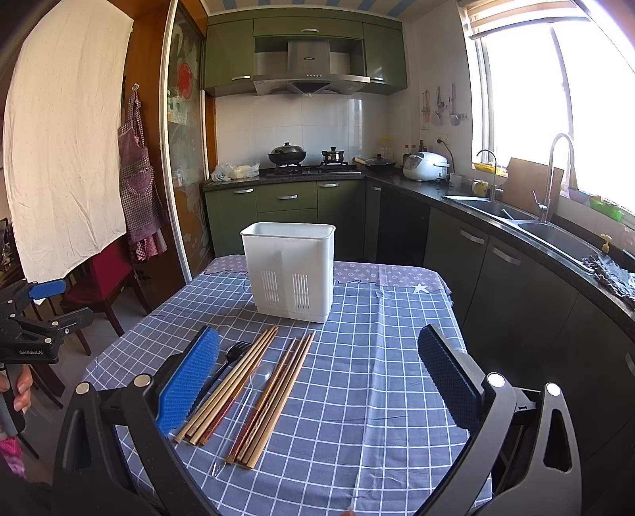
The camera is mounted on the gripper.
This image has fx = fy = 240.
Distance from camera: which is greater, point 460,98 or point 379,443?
point 460,98
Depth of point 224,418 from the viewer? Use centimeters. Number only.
24
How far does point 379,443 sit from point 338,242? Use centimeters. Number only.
189
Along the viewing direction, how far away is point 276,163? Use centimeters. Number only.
193
